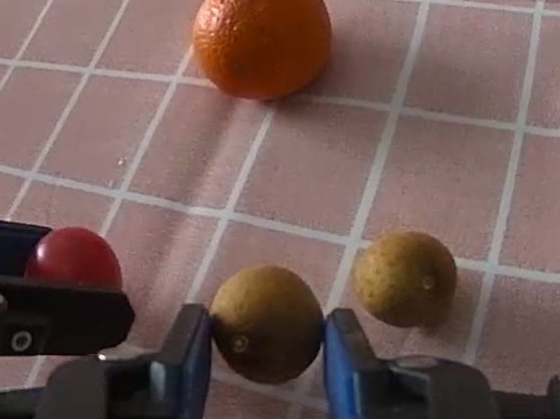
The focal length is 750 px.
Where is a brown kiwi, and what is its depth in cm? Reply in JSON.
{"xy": [267, 315], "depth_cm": 13.1}
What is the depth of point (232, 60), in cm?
22.3
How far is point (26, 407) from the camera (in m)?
0.085
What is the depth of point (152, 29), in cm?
27.6
